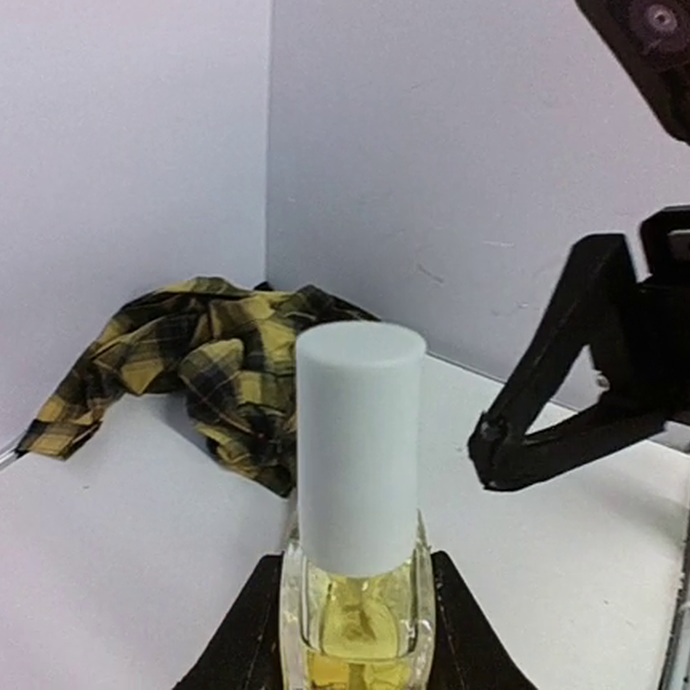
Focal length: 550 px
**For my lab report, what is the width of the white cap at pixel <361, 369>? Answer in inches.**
about 0.6 inches

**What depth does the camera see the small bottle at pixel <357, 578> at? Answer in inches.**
about 2.8 inches

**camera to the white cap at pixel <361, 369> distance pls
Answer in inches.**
about 2.5 inches

